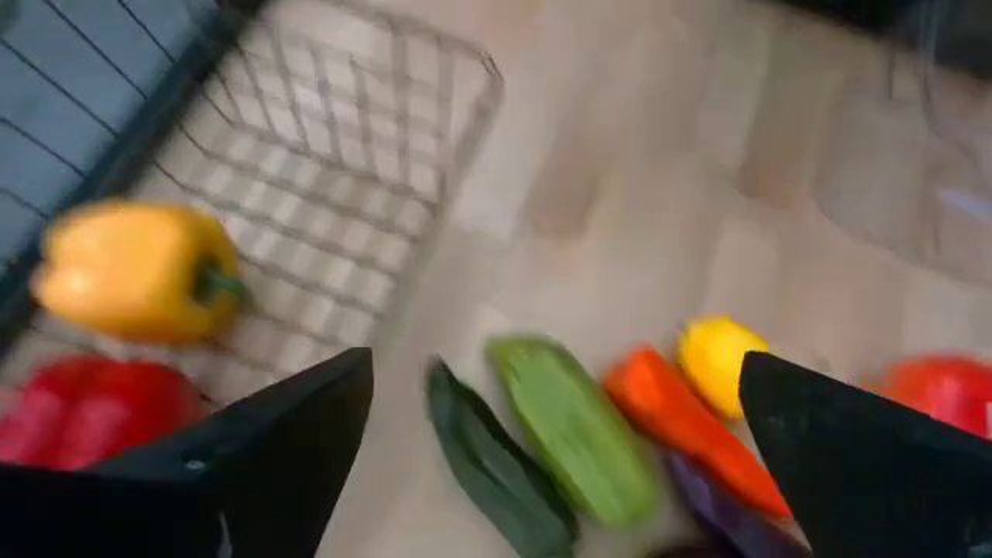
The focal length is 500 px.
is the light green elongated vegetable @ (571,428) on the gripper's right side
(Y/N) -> Y
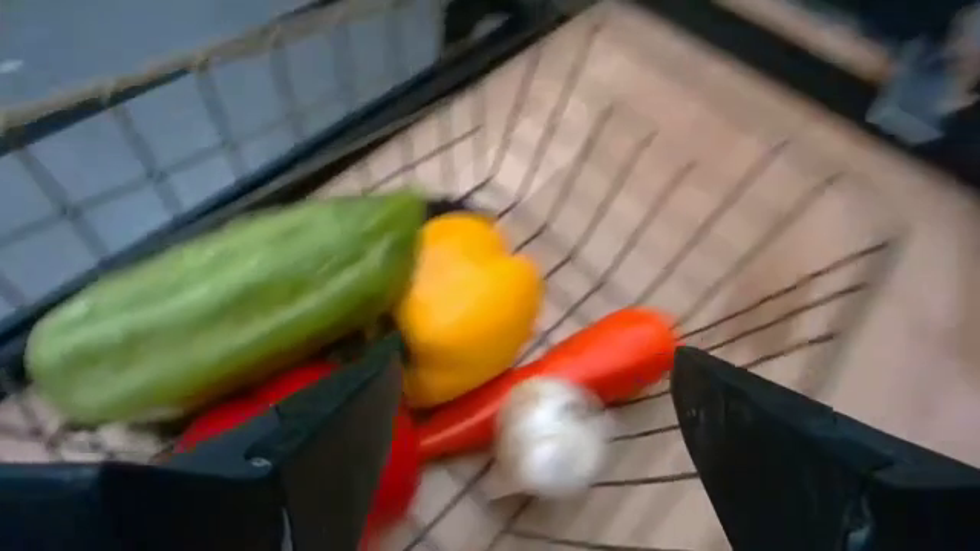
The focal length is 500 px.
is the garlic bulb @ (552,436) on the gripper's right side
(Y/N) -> Y
